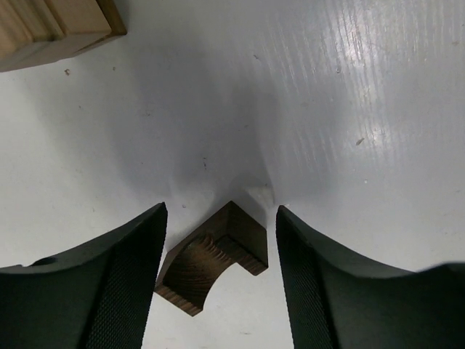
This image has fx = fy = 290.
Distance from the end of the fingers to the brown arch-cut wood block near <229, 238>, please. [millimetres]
23mm
